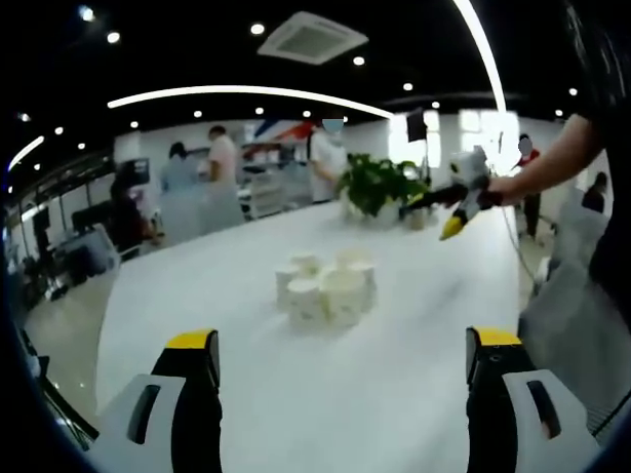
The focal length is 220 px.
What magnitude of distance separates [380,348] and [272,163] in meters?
5.271

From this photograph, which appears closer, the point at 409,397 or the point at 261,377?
the point at 409,397

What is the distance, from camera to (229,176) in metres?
2.290

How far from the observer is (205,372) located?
67 mm

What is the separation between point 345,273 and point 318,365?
0.173 m

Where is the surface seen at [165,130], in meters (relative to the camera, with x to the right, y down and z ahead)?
(-3.378, -2.300, 3.555)

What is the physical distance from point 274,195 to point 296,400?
8.330 ft

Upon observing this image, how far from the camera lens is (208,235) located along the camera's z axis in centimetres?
106.1

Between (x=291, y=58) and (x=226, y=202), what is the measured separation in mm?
2254

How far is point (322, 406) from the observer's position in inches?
8.62

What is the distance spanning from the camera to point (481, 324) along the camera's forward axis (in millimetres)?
294

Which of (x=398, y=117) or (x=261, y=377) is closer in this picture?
(x=261, y=377)

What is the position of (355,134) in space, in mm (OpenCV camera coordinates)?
(1057, -2817, 5508)

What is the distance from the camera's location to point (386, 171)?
0.800 meters

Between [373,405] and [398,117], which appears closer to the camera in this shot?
[373,405]

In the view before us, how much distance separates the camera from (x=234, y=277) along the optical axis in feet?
1.944

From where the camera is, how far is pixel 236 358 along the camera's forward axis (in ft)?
1.013

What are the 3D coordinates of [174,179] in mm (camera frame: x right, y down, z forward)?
(-1543, -616, 1955)

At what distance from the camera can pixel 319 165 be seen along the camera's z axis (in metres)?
1.618

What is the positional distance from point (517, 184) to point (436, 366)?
1.183 ft

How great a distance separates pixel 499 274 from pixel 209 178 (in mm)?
2604

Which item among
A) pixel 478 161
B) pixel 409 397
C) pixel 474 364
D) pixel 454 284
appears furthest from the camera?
pixel 454 284

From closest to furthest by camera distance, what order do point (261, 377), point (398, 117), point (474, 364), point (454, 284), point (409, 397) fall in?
point (474, 364) → point (409, 397) → point (261, 377) → point (454, 284) → point (398, 117)
